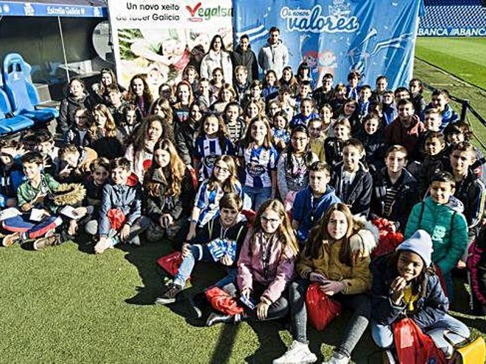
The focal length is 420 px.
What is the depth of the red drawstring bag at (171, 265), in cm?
438.7
